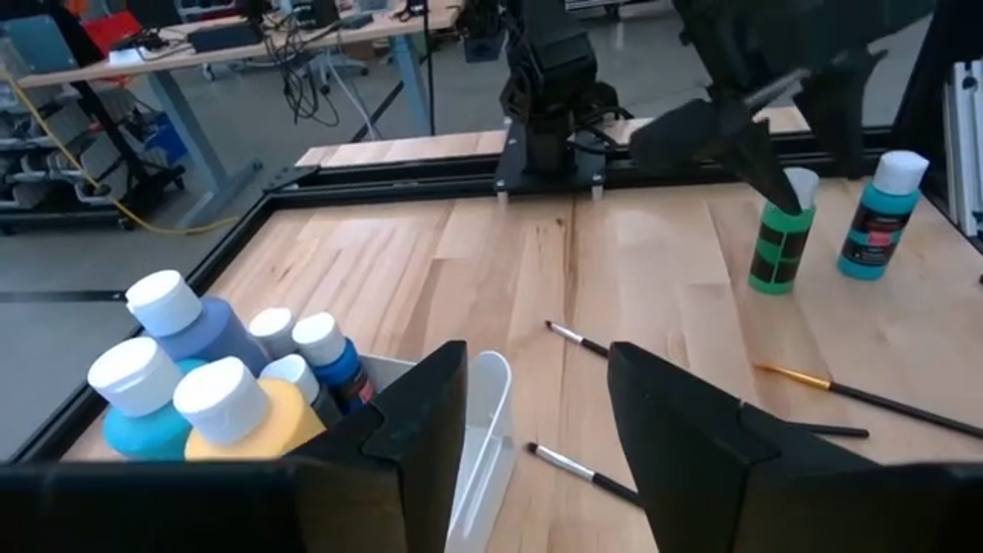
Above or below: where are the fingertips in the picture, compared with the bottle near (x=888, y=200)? Below
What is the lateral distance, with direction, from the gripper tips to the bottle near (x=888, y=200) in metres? 0.274 meters right
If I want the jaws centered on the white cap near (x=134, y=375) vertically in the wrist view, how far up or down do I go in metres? 0.050 meters down
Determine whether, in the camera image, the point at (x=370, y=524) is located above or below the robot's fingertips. Below
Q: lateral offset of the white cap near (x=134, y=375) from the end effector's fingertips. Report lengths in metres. 0.158 meters left
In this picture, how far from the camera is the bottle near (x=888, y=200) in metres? Around 0.357 meters
